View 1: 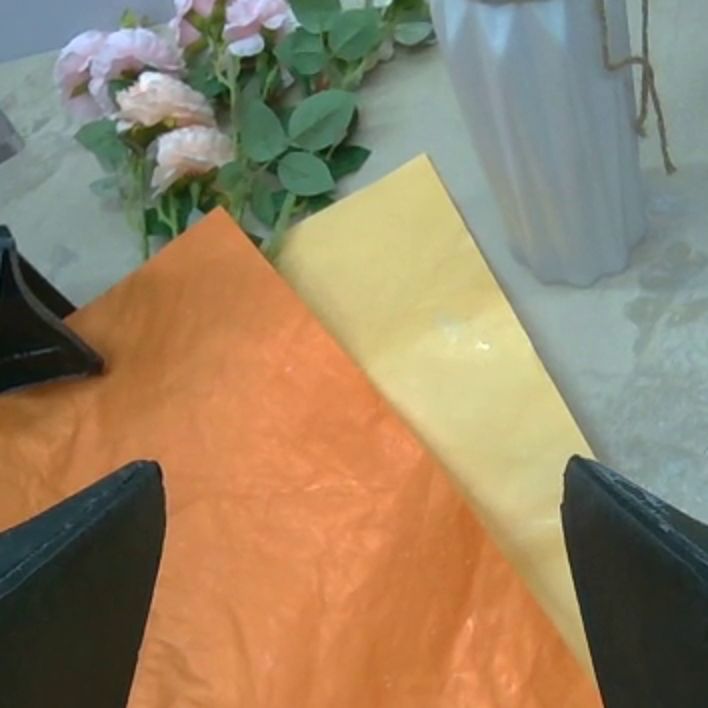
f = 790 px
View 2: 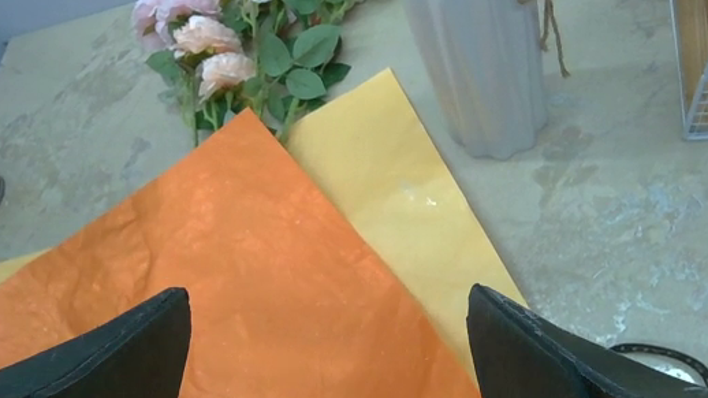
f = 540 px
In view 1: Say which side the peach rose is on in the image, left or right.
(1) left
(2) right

1

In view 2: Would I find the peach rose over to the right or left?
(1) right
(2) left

2

